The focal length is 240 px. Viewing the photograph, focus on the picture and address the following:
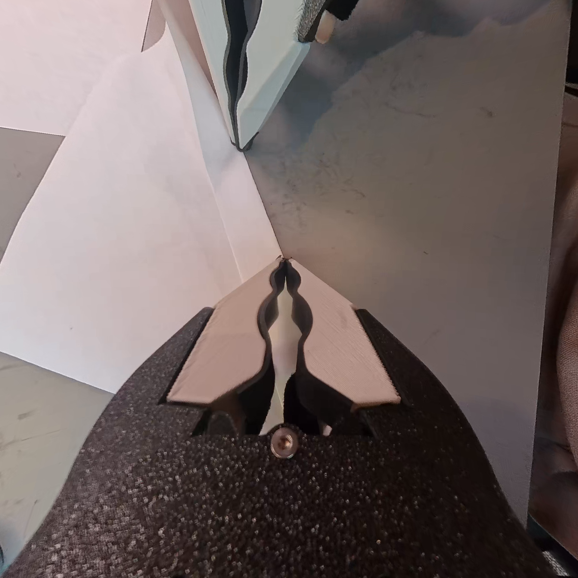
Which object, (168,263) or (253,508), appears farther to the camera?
(168,263)

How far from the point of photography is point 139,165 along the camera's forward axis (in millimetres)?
158

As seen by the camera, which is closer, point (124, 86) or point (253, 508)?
point (253, 508)

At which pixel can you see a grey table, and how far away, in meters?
[422, 219], 0.157 meters

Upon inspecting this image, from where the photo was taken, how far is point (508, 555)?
1.54 inches

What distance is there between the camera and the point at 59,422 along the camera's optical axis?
142 millimetres

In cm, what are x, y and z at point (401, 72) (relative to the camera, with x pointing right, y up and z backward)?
(7.7, 14.9, -16.6)

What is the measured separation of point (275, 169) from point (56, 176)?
5.56 inches

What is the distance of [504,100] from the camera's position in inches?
6.50

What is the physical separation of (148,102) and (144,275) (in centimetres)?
11.6

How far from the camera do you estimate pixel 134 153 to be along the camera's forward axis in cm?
15.9

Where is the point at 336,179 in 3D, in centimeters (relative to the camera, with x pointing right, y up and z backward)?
(3.1, 7.2, -15.9)

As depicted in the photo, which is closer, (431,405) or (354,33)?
(431,405)

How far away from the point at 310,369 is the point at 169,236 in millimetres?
129

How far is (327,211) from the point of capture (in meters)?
0.16

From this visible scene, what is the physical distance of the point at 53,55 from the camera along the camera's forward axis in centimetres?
16.4

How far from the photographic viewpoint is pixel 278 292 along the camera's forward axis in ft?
0.44

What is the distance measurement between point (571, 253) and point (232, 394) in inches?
9.26
